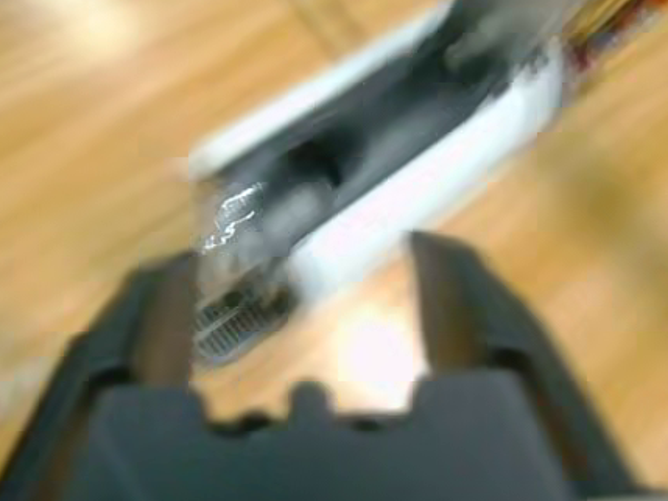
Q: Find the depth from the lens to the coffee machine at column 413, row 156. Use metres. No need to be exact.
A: 0.23m
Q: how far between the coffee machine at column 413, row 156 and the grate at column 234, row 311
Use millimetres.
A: 202mm
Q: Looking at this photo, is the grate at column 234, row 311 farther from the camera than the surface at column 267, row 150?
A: Yep
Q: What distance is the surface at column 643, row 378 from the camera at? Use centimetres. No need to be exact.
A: 47cm
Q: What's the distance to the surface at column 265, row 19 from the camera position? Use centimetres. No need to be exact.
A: 49cm
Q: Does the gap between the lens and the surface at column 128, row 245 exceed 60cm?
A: Nope
